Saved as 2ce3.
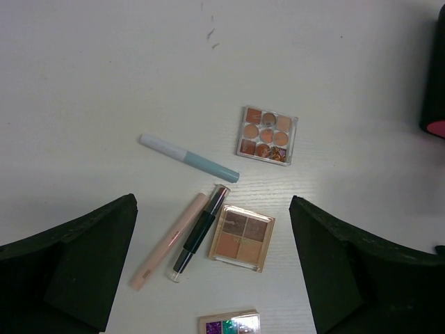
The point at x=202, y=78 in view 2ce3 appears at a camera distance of 34.3 centimetres.
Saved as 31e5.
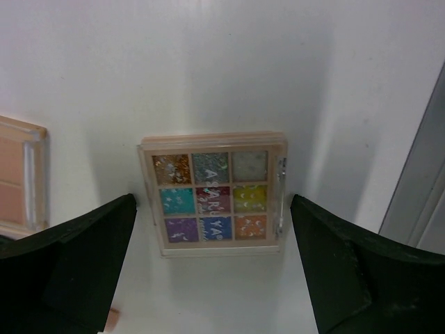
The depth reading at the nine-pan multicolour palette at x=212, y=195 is 14.6 centimetres.
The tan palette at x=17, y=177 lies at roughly 14.2 centimetres from the camera.
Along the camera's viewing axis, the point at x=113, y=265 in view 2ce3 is 11.9 centimetres out.
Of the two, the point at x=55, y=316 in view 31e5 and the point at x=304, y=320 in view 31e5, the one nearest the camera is the point at x=55, y=316 in view 31e5.
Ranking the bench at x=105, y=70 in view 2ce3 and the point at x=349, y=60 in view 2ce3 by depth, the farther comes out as the point at x=349, y=60 in view 2ce3.
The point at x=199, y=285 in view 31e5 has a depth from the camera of 18.2 centimetres.
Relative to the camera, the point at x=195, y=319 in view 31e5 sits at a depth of 20.0 centimetres.
